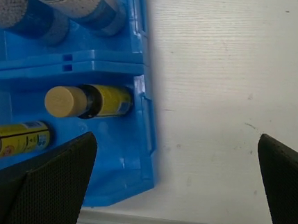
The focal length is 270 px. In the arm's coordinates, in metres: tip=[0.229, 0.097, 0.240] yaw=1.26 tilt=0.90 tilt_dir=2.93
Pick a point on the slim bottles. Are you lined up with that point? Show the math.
Slim bottles: pixel (9, 139)
Where the gripper would land if lowered straight down: (203, 123)
Error right in the image ≈ -0.219 m
Error up in the image ≈ -0.018 m
Image right, in the arm's axes = (cos(yaw), sin(yaw)) = (cos(1.26), sin(1.26)) = (0.306, 0.952)
Image up, in the arm's axes = (-sin(yaw), cos(yaw)) = (-0.952, 0.306)
Move = error right · image right + error up · image up = -0.219 · (0.306, 0.952) + (-0.018) · (-0.952, 0.306) = (-0.050, -0.214) m
New position = tip + move = (0.229, 0.097) + (-0.050, -0.214) = (0.179, -0.117) m
Distance to move = √((-0.050)² + (-0.214)²) = 0.220 m
Lined up (within 0.02 m)? 0.220 ≥ 0.02, so no
